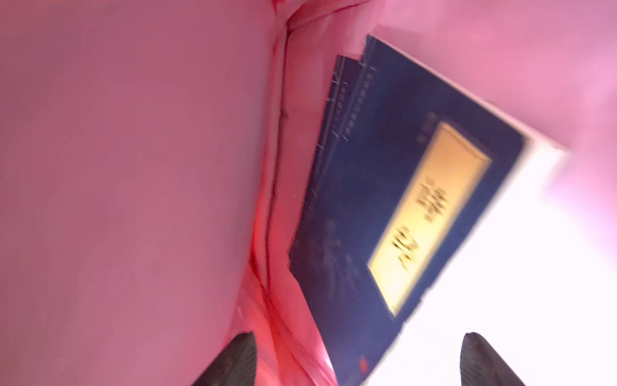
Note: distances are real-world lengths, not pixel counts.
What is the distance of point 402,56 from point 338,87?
67 millimetres

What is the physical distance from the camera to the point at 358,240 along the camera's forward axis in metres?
0.191

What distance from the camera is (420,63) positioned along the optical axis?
0.138m

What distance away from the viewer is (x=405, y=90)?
149 millimetres

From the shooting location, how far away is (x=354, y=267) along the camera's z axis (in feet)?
0.640

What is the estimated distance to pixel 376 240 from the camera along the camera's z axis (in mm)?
176

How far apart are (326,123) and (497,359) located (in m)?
0.179

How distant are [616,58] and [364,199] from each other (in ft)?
0.421

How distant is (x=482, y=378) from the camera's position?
71 mm

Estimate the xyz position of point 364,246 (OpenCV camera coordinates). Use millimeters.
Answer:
(35, 30, 185)

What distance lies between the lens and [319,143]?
0.767 feet

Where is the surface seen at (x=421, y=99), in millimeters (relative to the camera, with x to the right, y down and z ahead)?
(54, -42, 139)

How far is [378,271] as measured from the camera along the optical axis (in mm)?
175

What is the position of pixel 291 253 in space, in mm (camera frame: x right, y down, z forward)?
(-12, 49, 278)

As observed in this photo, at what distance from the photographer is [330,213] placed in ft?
0.712
